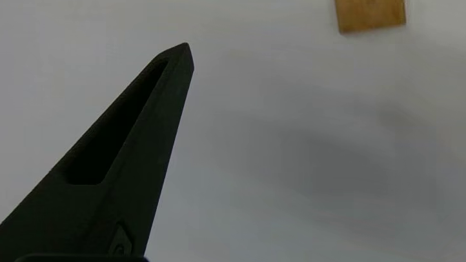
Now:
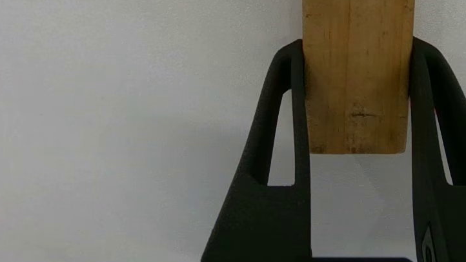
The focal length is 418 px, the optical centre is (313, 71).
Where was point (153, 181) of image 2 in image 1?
[217, 87]
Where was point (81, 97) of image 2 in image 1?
[170, 24]
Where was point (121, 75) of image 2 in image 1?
[198, 8]
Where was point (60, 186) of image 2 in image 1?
hidden
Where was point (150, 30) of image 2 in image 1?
out of view
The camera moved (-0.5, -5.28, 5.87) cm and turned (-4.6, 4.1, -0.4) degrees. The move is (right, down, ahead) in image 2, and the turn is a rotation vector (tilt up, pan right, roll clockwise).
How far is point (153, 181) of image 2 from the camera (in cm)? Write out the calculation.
Same point in image 1: (217, 87)
Lens distortion: small
Corrected for the turn = (217, 87) rotated by (4.6, -4.1, 0.4) degrees = (185, 53)
Parallax in y = 53 - 181 = -128 px
Pixels from centre = 53 - 71 = -18 px
Depth = (focal length * move down - pixels from centre * move ahead) / parallax = (418 * (-5.28) - (-18) * 5.87) / (-128) = (-2207.04 - (-105.66)) / (-128) = -2101.38 / (-128) = 16.4 cm
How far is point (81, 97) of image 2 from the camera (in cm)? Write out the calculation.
Same point in image 1: (170, 24)
Lens distortion: small
Corrected for the turn = (170, 24) rotated by (4.6, -4.1, 0.4) degrees = (134, -13)
Parallax in y = -13 - 97 = -110 px
Pixels from centre = -13 - 71 = -84 px
Depth = (focal length * move down - pixels from centre * move ahead) / parallax = (418 * (-5.28) - (-84) * 5.87) / (-110) = (-2207.04 - (-493.08)) / (-110) = -1713.96 / (-110) = 15.6 cm
